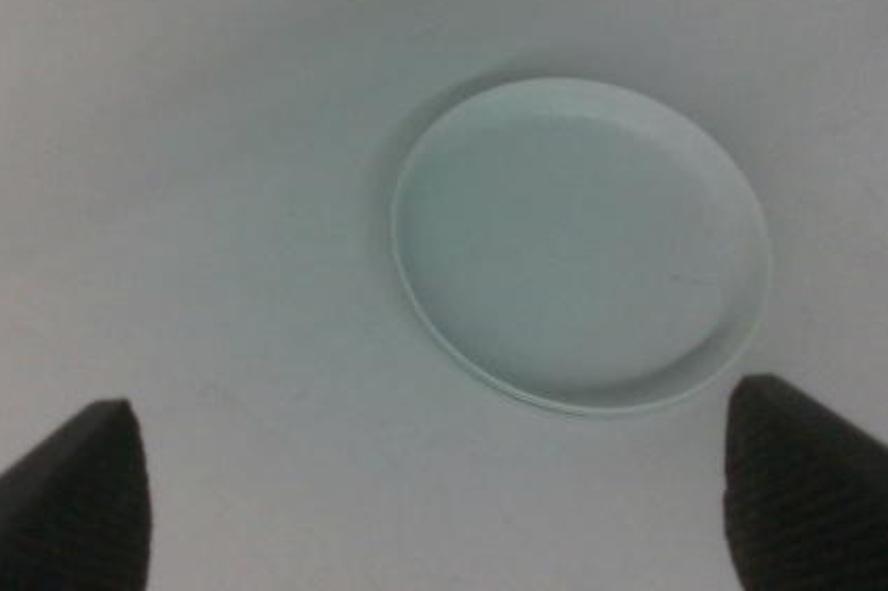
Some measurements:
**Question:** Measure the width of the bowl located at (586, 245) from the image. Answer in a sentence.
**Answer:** That'd be about 7.5 inches.

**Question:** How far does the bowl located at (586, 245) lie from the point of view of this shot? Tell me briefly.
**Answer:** About 19.4 inches.

